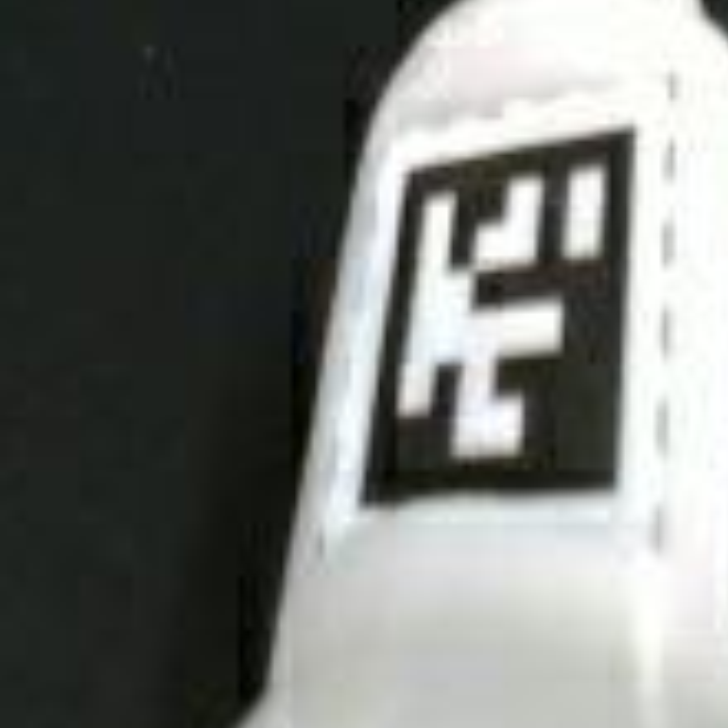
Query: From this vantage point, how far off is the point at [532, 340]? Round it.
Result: about 8 cm
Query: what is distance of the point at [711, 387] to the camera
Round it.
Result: about 7 cm
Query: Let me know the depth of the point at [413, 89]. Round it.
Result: about 9 cm
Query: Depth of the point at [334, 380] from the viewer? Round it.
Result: about 9 cm
